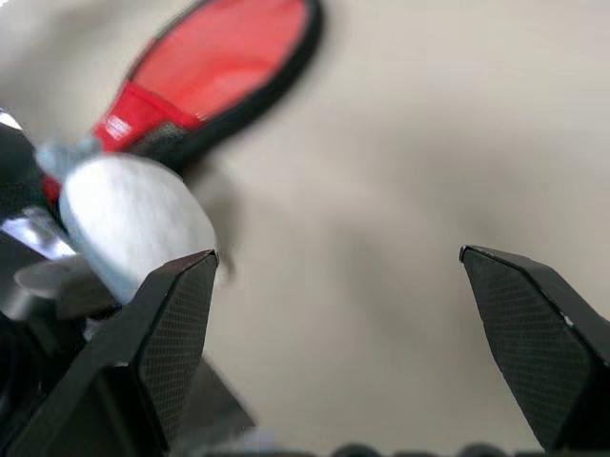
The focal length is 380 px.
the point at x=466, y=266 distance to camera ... 10.5 cm
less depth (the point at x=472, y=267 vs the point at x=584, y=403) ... the point at x=584, y=403
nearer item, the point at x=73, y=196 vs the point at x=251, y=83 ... the point at x=73, y=196
